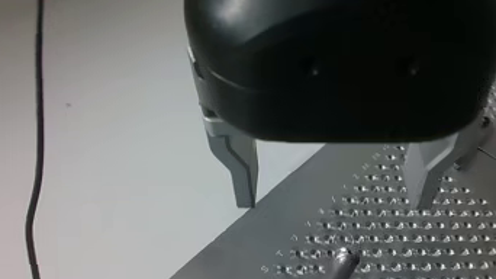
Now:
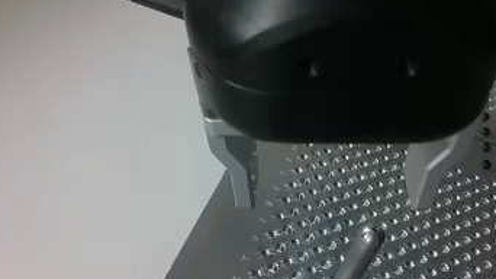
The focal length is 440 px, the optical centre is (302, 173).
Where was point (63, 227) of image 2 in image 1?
[145, 179]
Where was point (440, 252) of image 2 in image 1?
out of view
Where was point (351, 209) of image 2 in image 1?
[400, 241]
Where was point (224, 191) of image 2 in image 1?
[285, 187]
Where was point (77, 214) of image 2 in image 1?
[160, 172]
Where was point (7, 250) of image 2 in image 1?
[99, 185]
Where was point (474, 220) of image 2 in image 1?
out of view
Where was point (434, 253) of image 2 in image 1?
out of view
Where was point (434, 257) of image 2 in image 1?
out of view
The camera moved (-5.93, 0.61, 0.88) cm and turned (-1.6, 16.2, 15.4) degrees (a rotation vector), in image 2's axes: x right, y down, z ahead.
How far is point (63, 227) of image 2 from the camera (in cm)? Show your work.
Match in image 1: (145, 179)
Lens distortion: small
Without the rotation = (145, 179) rotated by (1.6, -16.2, -15.4) degrees = (-6, 233)
Shift in x = -6 − 63 = -69 px
Pixels from centre = -6 − 302 = -308 px
Depth = (focal length × move right − pixels from centre × move ahead) / shift = (440 × (-5.93) − (-308) × 0.88) / (-69) = (-2609.2 − (-271.04)) / (-69) = -2338.16 / (-69) = 33.9 cm
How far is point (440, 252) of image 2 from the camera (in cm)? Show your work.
Match in image 1: out of view, so can't triangulate
Depth by eye ≈ 39.8 cm
